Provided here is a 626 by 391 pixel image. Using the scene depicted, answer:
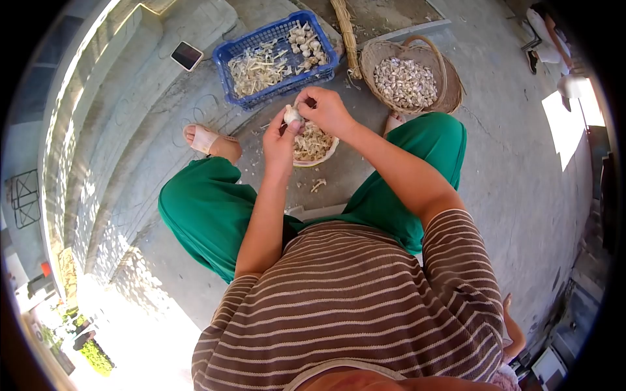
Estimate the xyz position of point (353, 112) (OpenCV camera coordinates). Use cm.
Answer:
(18.9, -38.5, 77.4)

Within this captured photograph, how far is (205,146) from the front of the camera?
640 millimetres

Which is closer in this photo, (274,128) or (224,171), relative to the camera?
(274,128)

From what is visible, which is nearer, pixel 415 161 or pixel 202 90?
pixel 415 161

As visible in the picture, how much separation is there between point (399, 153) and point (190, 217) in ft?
1.29

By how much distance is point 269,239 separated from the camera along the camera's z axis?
0.37 m

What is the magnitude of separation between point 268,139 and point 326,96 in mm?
132

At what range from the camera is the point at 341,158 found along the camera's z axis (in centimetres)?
81.3

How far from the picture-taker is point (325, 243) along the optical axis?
1.075 ft

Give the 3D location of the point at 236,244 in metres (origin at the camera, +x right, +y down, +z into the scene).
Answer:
(-0.149, 0.084, 0.392)

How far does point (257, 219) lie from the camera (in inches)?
14.39

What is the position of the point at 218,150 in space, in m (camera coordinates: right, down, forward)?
(-0.316, -0.187, 0.637)

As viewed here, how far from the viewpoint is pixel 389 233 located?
0.41 meters

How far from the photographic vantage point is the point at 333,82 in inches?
29.16

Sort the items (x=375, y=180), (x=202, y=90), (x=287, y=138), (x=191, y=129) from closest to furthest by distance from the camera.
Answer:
(x=287, y=138), (x=375, y=180), (x=191, y=129), (x=202, y=90)

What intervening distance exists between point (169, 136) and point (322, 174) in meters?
0.72

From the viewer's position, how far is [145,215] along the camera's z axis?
0.83 meters

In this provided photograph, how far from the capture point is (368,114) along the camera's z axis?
0.77 m

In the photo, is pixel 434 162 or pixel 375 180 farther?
pixel 375 180

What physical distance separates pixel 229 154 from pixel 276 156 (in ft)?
1.23

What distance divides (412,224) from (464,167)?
72.6cm

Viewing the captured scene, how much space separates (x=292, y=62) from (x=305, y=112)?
43.6cm

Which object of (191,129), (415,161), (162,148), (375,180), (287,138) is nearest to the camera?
(415,161)
